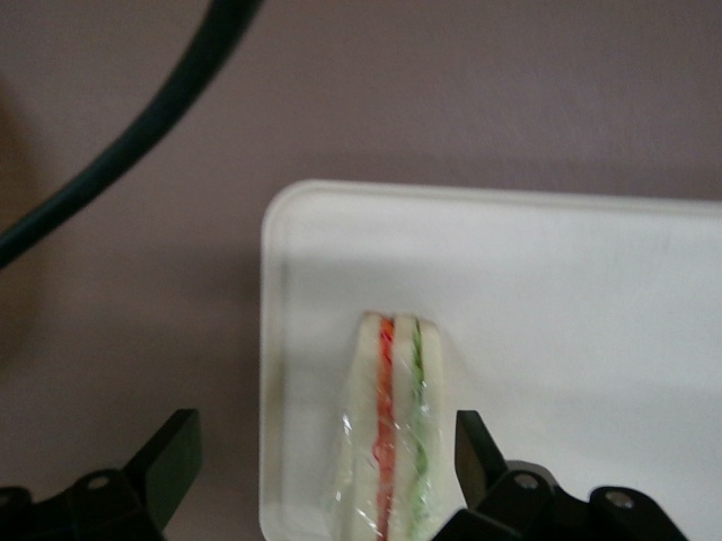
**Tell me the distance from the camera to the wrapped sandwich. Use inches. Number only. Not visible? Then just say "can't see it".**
9

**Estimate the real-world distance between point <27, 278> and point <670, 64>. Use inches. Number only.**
17

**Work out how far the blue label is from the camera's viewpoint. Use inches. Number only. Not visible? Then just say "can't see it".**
can't see it

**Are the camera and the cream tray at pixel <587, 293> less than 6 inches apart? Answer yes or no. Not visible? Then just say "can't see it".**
No.

